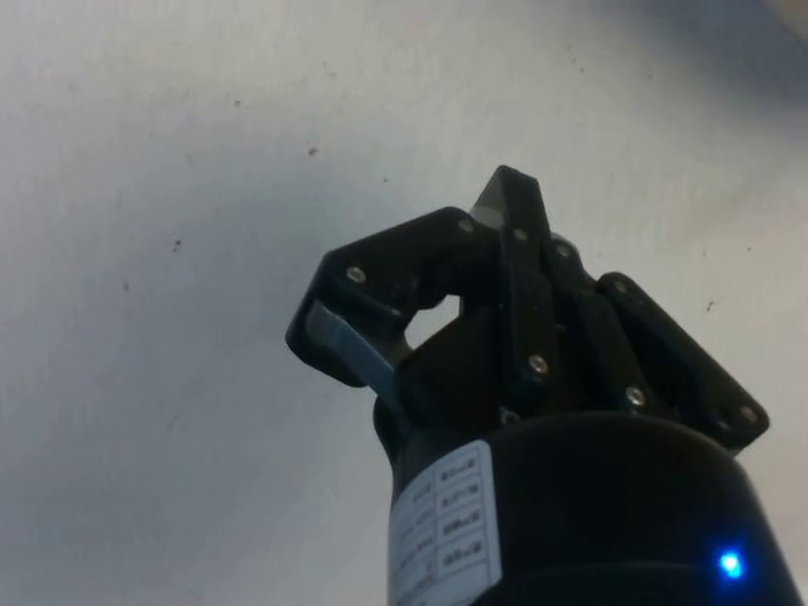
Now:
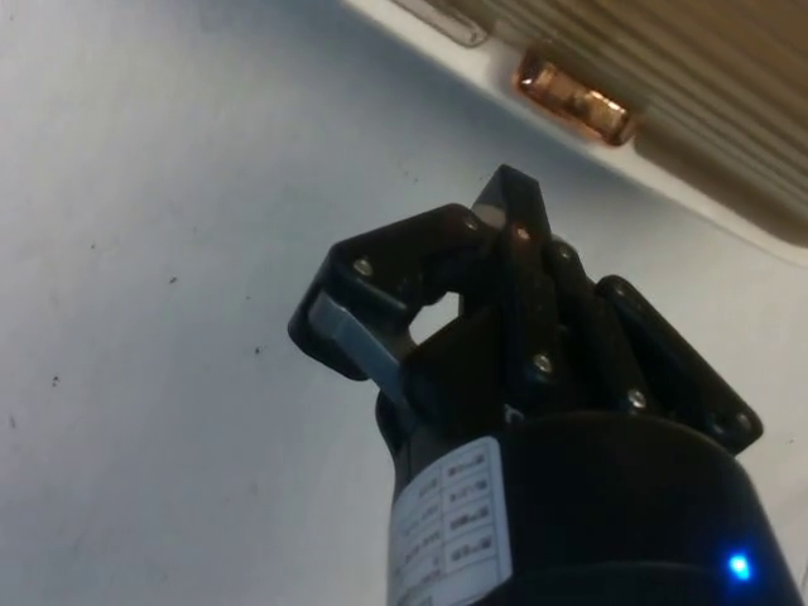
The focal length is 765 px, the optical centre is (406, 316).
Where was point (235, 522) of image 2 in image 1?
[333, 418]
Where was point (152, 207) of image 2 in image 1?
[303, 67]
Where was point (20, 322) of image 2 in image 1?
[149, 178]
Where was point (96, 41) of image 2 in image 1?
out of view
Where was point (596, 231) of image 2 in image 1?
[758, 150]
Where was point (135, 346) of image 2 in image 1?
[262, 219]
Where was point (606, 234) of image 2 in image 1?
[767, 155]
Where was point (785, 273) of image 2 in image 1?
out of view
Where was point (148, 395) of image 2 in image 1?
[267, 274]
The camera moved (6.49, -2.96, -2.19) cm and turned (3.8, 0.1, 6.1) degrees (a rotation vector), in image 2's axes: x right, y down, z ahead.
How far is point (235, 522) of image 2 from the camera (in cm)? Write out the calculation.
Same point in image 1: (333, 418)
Lens distortion: small
Without the rotation = (333, 418) rotated by (-3.8, -0.1, -6.1) degrees = (345, 477)
Shift in x = 345 − 235 = 110 px
Pixels from centre = 345 − 406 = -61 px
Depth = (focal length × move right − pixels from centre × move ahead) ÷ shift = (765 × 6.49 − (-61) × (-2.19)) ÷ 110 = (4964.85 − 133.59) ÷ 110 = 4831.26 ÷ 110 = 43.9 cm
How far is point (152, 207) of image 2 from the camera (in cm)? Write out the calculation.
Same point in image 1: (303, 67)
Lens distortion: small
Without the rotation = (303, 67) rotated by (-3.8, -0.1, -6.1) degrees = (281, 134)
Shift in x = 281 − 152 = 129 px
Pixels from centre = 281 − 406 = -125 px
Depth = (focal length × move right − pixels from centre × move ahead) ÷ shift = (765 × 6.49 − (-125) × (-2.19)) ÷ 129 = (4964.85 − 273.75) ÷ 129 = 4691.1 ÷ 129 = 36.4 cm
